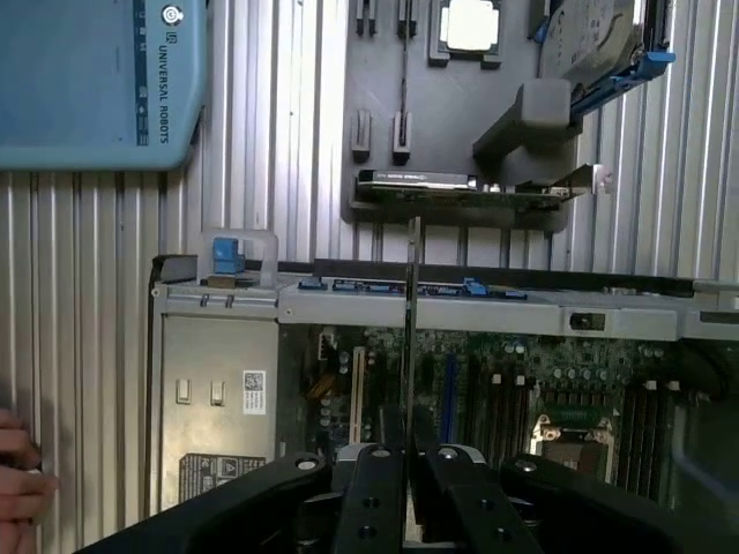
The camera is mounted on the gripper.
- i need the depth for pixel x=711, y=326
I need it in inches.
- 10.6 in
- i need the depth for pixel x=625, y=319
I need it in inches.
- 9.9 in
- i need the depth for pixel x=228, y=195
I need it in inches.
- 16.4 in
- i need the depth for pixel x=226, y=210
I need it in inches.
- 16.4 in
